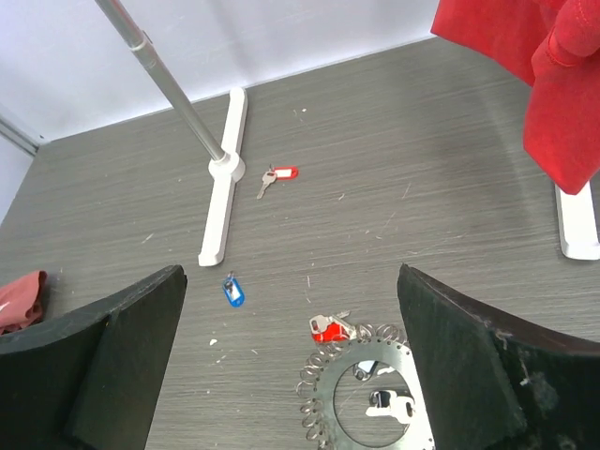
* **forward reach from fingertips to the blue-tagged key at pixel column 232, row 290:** 188 millimeters
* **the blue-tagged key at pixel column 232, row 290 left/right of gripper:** left
